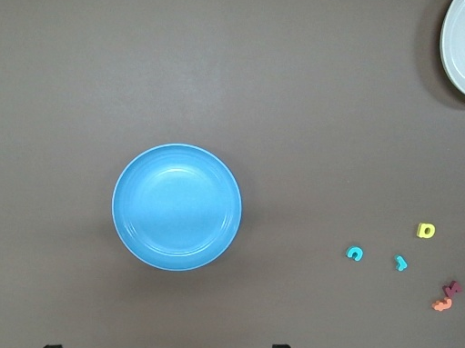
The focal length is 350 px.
Between the beige-white plate located at x=463, y=46 and the blue plate located at x=176, y=207, what's the distance? Reply in plain English. -> Approximately 48.8 centimetres.
Before I do anything, I need to know how wide the blue plate located at x=176, y=207 is. Reply in plain English. -> 19.8 centimetres, roughly.
depth of the beige-white plate located at x=463, y=46
Reply in plain English. -> About 51.8 centimetres.
